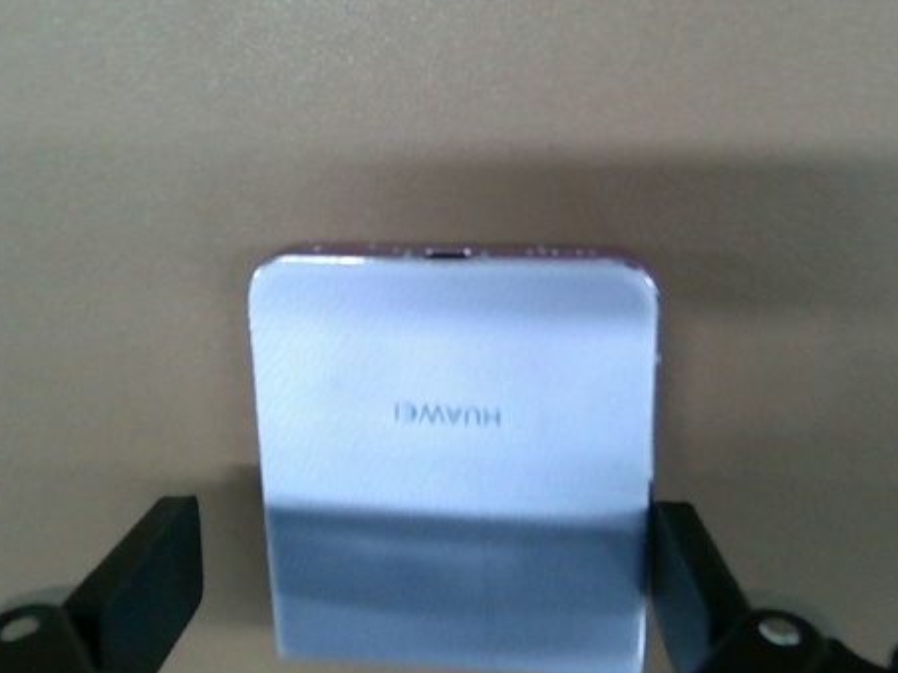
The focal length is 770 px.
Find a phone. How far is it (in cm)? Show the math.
Location: (453, 461)
Edge pixels: (261, 455), (652, 470)
Size in the image = √((652 − 261)² + (470 − 455)²) = 391 px
True size ≈ 7.1 cm
Depth = focal length × true size / size in the image = 770 × 7.1 / 391 = 14.0 cm
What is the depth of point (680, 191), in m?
0.144
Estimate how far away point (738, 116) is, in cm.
14.1
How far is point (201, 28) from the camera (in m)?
0.143
